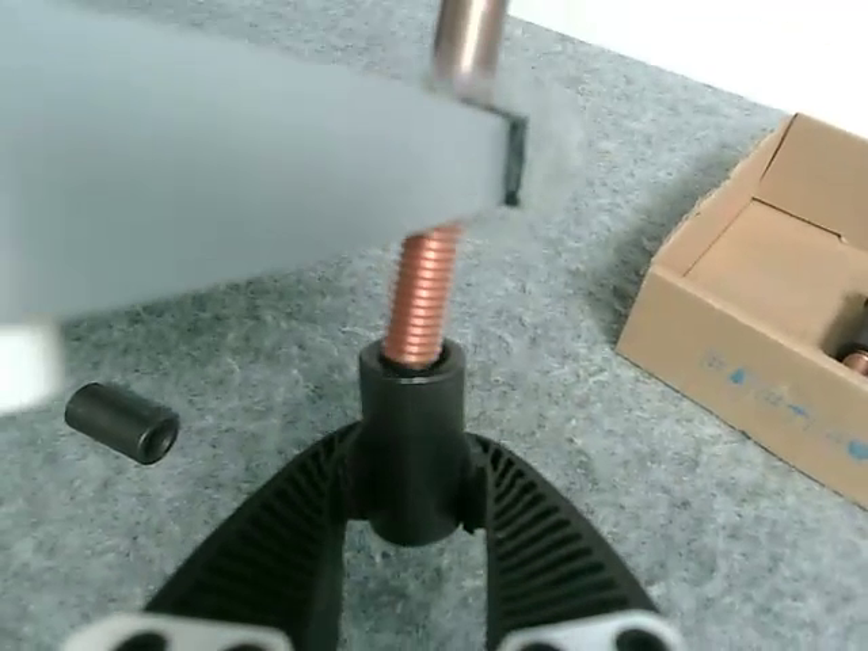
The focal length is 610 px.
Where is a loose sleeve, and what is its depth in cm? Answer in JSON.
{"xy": [124, 422], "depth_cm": 20.4}
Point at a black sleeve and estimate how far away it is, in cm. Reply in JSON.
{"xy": [410, 449], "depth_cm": 9.5}
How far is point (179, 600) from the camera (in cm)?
7.5
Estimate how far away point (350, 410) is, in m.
0.23
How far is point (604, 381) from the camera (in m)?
0.25
